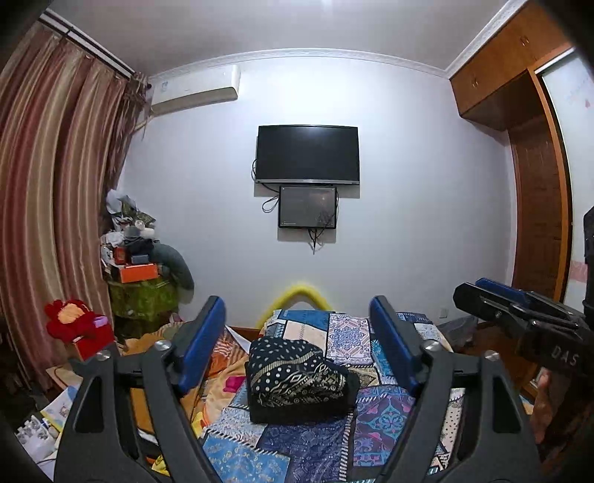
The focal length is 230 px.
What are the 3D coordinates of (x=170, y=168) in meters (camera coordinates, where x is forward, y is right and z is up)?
(1.595, -1.045, 0.584)

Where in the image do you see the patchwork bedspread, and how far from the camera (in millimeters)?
[382, 412], 401 millimeters

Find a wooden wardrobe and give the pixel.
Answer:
(534, 186)

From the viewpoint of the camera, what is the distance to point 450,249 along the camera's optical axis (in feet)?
5.100

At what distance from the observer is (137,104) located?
1441 millimetres

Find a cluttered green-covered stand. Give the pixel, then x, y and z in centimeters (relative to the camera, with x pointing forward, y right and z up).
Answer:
[143,294], at (120.8, -100.7, -35.3)

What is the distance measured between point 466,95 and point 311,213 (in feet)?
5.781

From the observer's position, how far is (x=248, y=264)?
1623 millimetres

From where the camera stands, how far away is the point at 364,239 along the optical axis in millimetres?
1579

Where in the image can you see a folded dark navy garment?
(297, 379)

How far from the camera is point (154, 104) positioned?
4.730 feet

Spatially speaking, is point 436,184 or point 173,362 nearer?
point 173,362

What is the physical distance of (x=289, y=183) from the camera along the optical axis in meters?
1.510

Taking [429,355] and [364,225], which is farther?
[364,225]

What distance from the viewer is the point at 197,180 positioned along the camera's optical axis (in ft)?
5.227

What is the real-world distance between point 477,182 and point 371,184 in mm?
1053

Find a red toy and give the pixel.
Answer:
(74,323)

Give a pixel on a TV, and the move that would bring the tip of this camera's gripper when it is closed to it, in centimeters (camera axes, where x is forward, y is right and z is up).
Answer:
(308, 154), offset (134.8, 6.9, 61.0)

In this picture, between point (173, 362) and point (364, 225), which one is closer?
point (173, 362)

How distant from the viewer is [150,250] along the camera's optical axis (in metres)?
1.292

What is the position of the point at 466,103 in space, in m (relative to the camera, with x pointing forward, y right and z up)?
(1.302, 1.457, 1.172)

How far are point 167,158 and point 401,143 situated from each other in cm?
187.7

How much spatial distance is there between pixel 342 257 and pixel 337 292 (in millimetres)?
259
